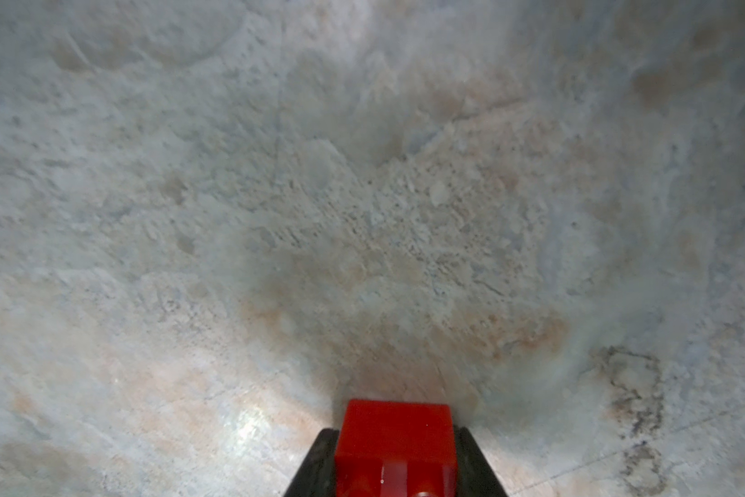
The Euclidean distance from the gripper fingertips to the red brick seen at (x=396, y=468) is 2 cm.
